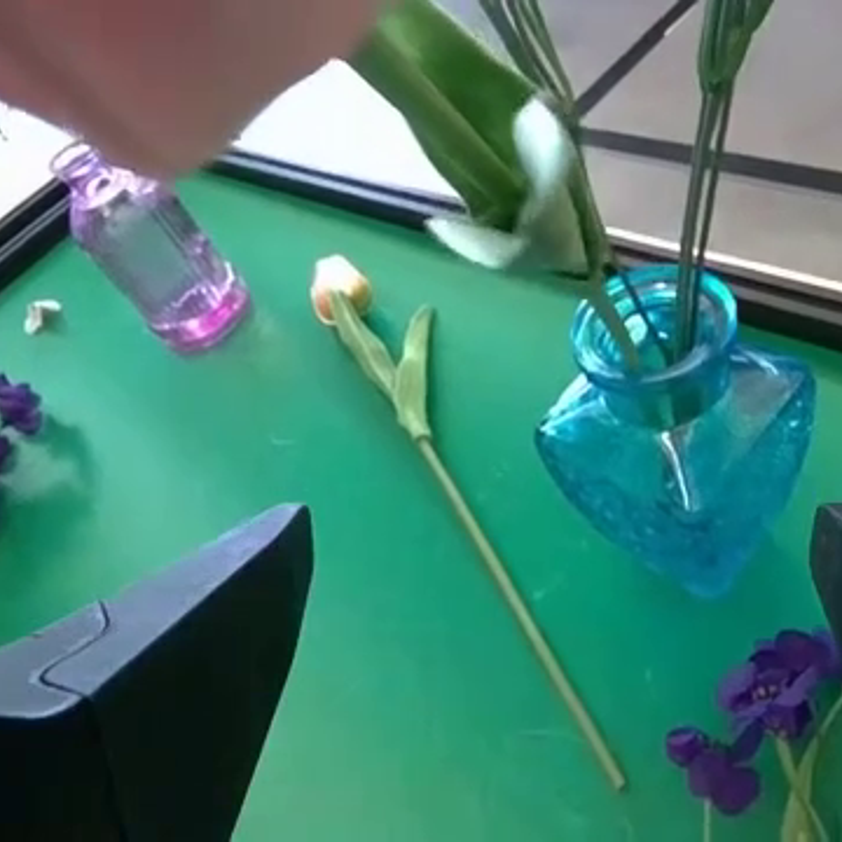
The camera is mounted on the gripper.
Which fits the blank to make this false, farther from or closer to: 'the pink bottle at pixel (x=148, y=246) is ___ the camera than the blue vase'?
Closer to.
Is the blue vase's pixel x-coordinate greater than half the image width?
Yes.
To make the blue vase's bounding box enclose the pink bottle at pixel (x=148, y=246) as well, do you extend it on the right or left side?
Left.
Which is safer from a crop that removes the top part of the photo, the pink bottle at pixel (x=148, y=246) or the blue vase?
The blue vase.
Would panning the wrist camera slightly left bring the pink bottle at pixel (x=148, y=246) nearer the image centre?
Yes.
